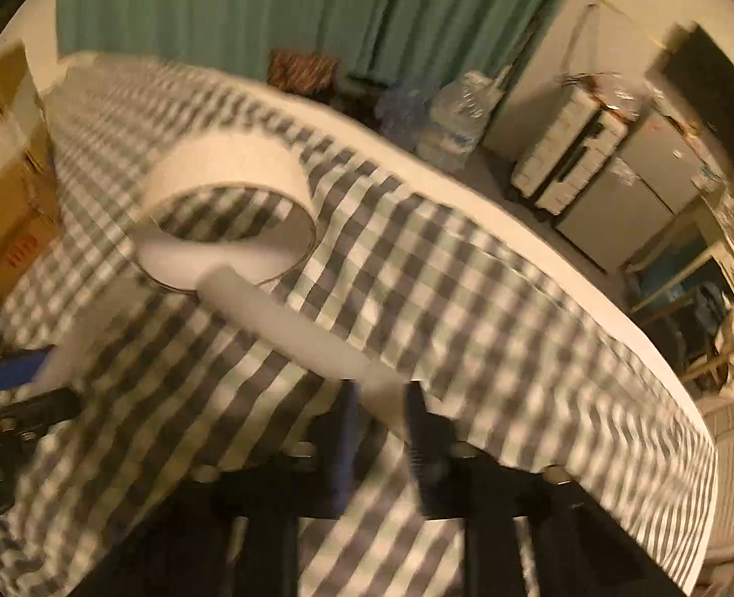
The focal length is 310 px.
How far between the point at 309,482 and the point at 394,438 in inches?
2.19

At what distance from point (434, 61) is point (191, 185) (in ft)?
5.980

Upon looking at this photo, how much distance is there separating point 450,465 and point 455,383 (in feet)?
0.207

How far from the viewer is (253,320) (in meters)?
0.120

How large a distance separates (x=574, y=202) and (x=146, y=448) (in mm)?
1487

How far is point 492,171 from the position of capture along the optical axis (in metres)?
1.339

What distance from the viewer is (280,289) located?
137 mm

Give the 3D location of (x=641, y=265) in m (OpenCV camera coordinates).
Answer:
(1.491, -0.197, 1.213)

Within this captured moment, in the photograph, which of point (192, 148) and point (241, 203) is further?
point (241, 203)

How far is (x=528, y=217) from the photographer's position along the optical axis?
1.230 metres

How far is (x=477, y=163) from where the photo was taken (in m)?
1.332

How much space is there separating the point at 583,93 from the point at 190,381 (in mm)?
1347

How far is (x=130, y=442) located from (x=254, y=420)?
5.6 cm

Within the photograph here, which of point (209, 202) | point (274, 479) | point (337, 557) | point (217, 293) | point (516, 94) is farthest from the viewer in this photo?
point (516, 94)

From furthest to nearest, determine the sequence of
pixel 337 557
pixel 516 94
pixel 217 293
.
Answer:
pixel 516 94
pixel 217 293
pixel 337 557

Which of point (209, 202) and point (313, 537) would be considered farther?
point (209, 202)

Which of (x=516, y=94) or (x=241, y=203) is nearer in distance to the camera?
(x=241, y=203)

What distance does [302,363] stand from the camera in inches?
4.69

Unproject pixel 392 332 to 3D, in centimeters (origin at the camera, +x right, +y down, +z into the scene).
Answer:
(1.1, 1.5, 13.9)

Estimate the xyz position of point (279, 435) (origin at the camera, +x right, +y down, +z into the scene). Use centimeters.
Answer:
(-3.3, 5.0, 10.5)

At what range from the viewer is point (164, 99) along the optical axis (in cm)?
16.9

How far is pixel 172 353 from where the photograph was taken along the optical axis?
111 millimetres

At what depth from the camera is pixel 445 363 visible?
136 mm
